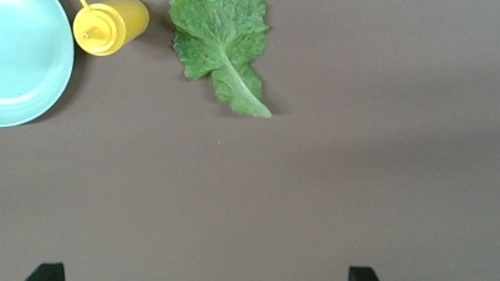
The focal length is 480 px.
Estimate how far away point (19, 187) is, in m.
0.622
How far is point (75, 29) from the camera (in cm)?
42.5
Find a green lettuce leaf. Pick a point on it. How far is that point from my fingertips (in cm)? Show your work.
Where the fingertips would meet: at (211, 278), depth ~ 16.4 cm
Green lettuce leaf: at (219, 16), depth ~ 55.8 cm
Ahead = object depth - fingertip depth = 55.8 - 16.4 = 39.4 cm
Right of the fingertips ~ -1.6 cm
Down from the fingertips ~ -16.0 cm
Distance = sqrt(ahead**2 + right**2 + down**2) = sqrt(39.4**2 + (-1.6)**2 + (-16.0)**2) = 42.6 cm
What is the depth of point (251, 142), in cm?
61.3
